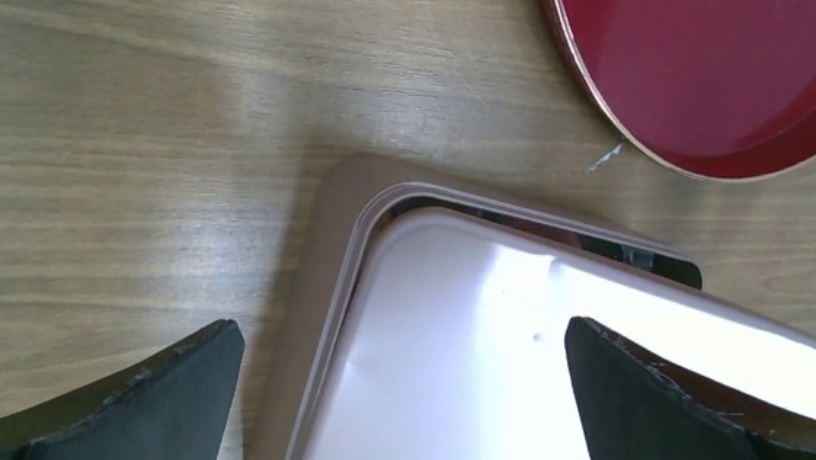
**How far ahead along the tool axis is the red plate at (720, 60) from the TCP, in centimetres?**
18.9

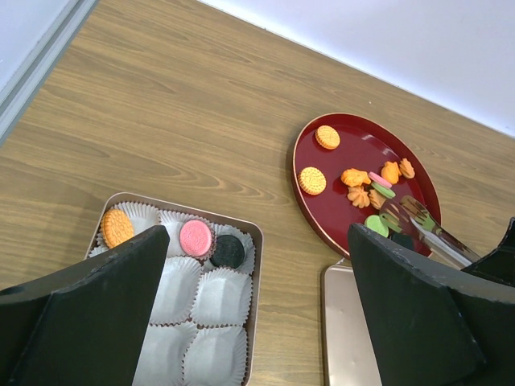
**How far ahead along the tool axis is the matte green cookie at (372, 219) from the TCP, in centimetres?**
21.2

